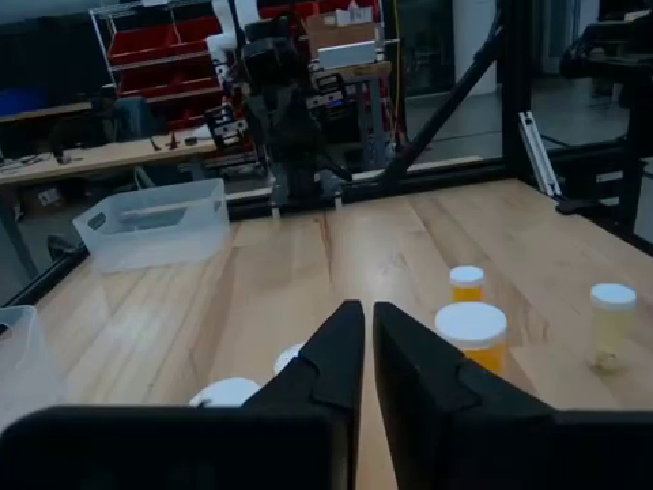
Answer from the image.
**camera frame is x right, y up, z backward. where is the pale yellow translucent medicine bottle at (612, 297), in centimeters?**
(19.1, -3.3, -30.0)

